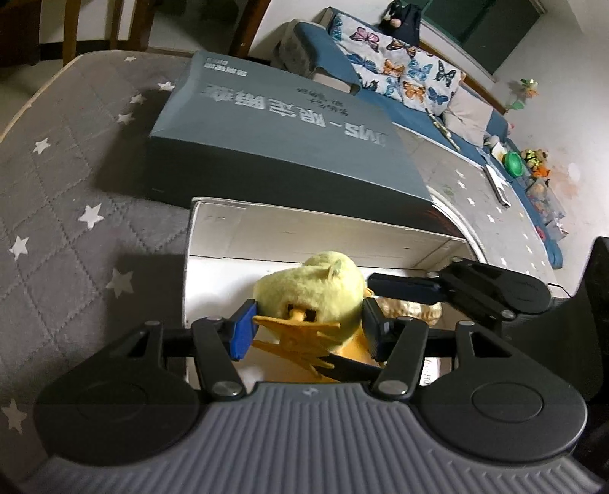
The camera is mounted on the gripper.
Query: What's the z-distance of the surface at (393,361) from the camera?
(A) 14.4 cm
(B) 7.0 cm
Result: B
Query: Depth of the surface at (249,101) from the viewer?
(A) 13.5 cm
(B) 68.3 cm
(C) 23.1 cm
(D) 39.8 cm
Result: C
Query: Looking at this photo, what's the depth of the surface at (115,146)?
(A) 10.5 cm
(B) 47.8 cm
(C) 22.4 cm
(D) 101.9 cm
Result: C
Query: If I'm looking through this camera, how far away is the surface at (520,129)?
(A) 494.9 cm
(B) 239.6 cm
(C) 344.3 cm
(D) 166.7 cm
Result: B
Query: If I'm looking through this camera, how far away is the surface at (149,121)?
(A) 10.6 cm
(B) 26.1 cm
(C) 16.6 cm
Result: B
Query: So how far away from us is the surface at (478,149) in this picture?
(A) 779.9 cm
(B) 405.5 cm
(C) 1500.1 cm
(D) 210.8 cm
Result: D
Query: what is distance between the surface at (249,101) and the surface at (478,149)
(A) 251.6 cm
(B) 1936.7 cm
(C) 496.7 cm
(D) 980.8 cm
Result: A
